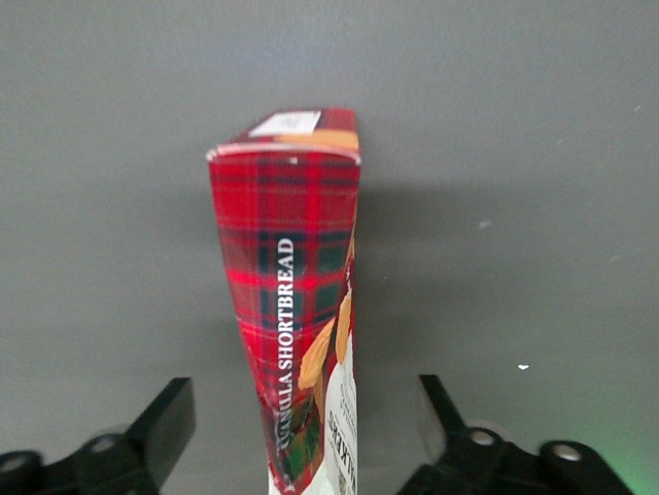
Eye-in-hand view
the red cookie box distance from viewpoint: 13 centimetres
pixel <380, 251> ↔ pixel <54, 283> distance: 20 centimetres
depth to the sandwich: no sandwich in view
